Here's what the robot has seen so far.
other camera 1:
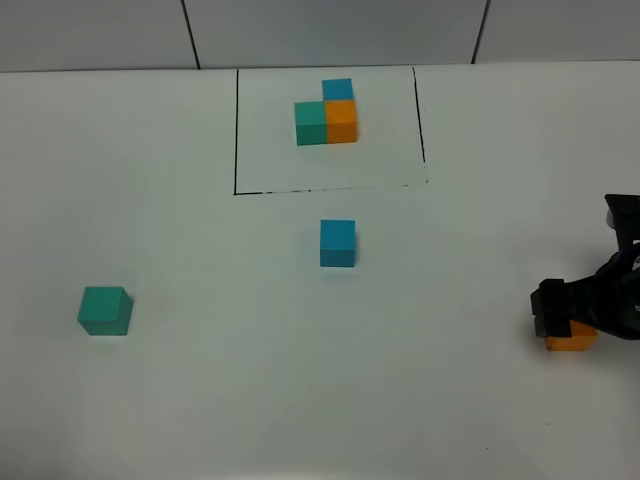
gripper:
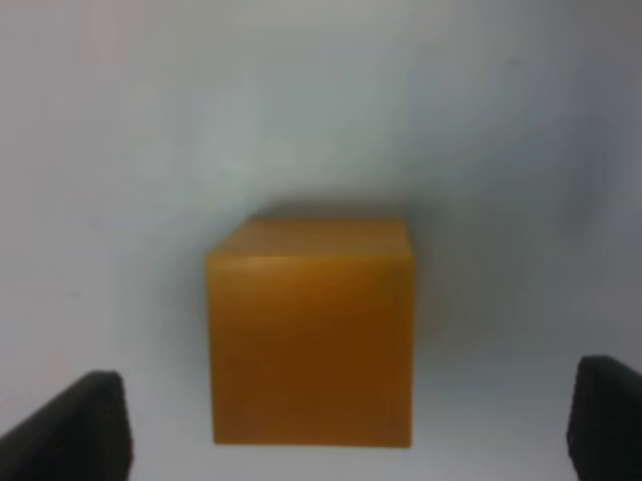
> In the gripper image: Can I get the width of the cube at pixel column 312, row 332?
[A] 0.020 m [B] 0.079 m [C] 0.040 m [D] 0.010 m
C
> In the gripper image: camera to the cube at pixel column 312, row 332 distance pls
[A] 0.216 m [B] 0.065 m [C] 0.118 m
C
